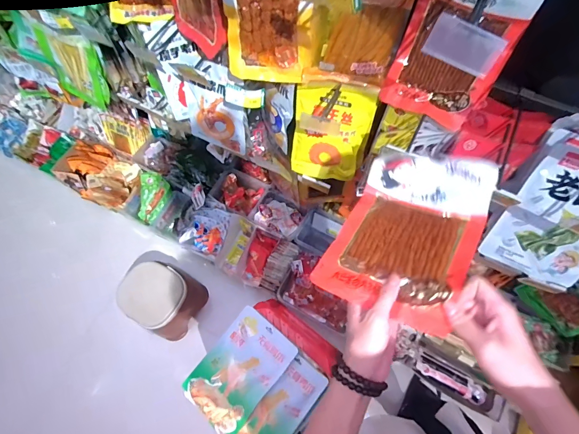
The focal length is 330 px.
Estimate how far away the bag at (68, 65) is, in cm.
98.5
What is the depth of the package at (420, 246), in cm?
45.8
